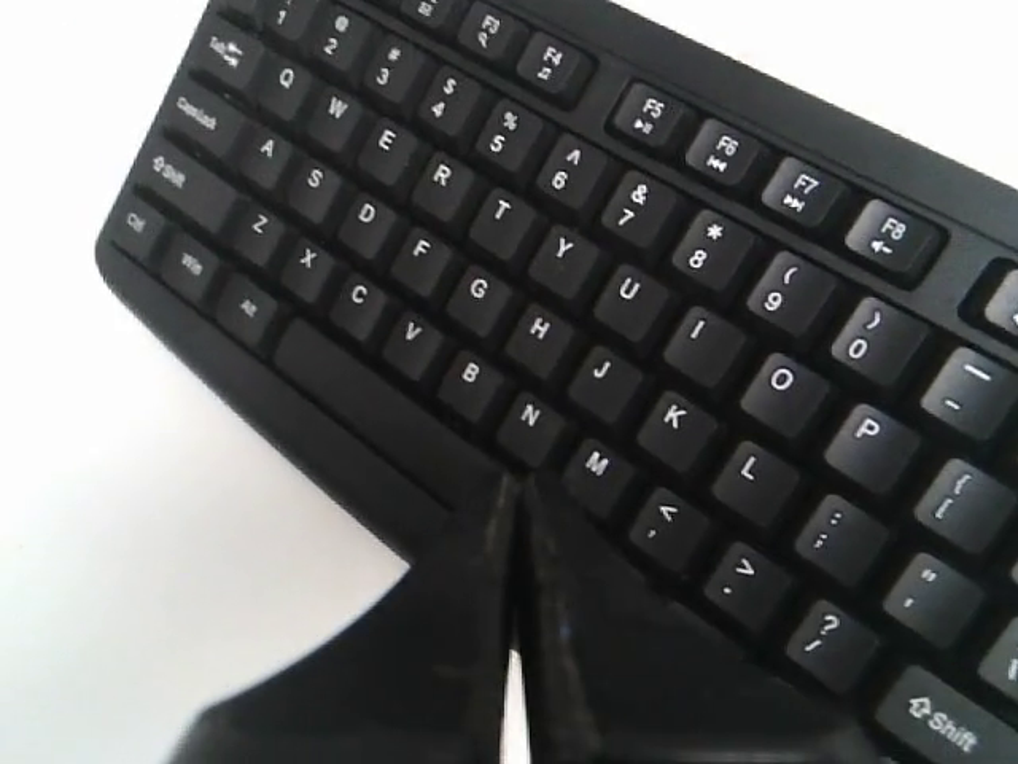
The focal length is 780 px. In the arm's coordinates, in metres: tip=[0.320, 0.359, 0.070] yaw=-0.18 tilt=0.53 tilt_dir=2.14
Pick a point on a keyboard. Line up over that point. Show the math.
Keyboard: at (462, 242)
Going straight down, the gripper lands at: (611, 504)
Error right in the image ≈ -0.041 m
Error up in the image ≈ 0.062 m
Image right, in the arm's axes = (cos(yaw), sin(yaw)) = (cos(-0.18), sin(-0.18)) = (0.984, -0.179)
Image up, in the arm's axes = (-sin(yaw), cos(yaw)) = (0.179, 0.984)
Move = error right × image right + error up × image up = -0.041 × (0.984, -0.179) + 0.062 × (0.179, 0.984) = (-0.029, 0.068) m
New position = tip + move = (0.320, 0.359) + (-0.029, 0.068) = (0.291, 0.427) m
Length of the move = √((-0.029)² + 0.068²) = 0.074 m
Lined up before moving (within 0.02 m)? 0.074 ≥ 0.02, so no
